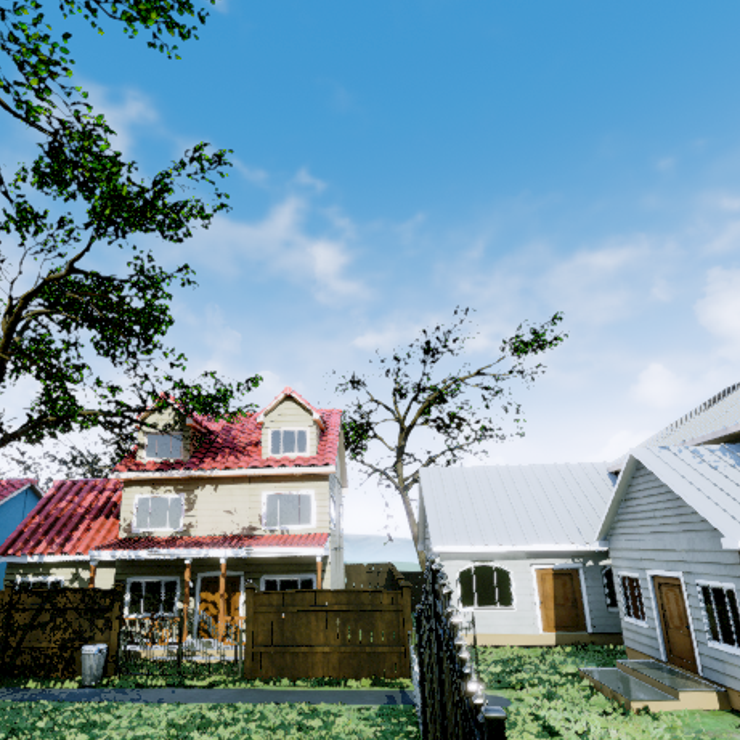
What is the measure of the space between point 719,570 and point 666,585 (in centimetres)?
244

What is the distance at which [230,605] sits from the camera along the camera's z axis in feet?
57.6

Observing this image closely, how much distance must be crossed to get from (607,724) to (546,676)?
12.0 ft

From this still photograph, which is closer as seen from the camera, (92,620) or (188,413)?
(92,620)

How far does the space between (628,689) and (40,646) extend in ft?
50.7

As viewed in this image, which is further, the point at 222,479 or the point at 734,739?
the point at 222,479

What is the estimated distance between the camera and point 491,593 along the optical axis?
18.1 meters

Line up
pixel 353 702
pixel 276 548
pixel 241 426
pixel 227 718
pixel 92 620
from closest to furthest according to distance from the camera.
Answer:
pixel 227 718 < pixel 353 702 < pixel 92 620 < pixel 276 548 < pixel 241 426

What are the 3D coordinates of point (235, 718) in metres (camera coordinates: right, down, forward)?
(-2.92, 7.52, 10.38)

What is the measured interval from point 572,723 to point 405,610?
479cm

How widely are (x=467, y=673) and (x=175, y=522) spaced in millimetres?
16883

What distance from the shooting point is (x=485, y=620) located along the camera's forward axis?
17.7 meters

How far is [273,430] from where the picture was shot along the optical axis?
19.7m

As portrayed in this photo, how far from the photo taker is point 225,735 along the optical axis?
962cm

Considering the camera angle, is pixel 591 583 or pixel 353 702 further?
pixel 591 583

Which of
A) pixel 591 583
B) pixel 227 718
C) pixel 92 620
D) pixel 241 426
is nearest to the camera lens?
pixel 227 718

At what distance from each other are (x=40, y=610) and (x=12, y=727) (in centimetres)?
448

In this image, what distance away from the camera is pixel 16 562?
18835 millimetres

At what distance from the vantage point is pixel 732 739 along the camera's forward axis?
939cm

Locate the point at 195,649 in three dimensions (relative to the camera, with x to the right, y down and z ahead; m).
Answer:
(-5.59, 8.93, 15.37)

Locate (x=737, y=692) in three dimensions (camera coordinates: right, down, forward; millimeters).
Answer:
(7494, 6702, 10876)

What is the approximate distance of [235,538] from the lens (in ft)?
57.9

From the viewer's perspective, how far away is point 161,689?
12634mm
